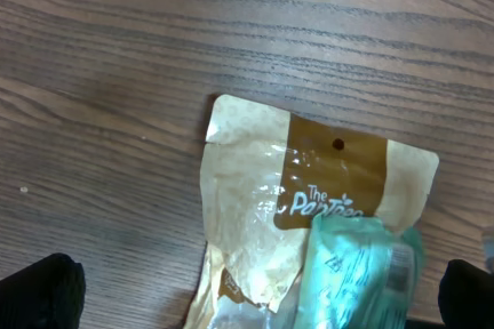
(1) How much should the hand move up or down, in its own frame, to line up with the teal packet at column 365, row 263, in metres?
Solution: The TCP, moving up or down in gripper coordinates to center on the teal packet at column 365, row 263, needs to go 0.075 metres down.
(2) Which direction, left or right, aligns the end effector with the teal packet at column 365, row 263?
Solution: From the hand's current position, the teal packet at column 365, row 263 is to the right.
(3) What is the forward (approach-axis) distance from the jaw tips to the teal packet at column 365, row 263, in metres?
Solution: The approach depth from the fingertips to the teal packet at column 365, row 263 is about 0.082 metres.
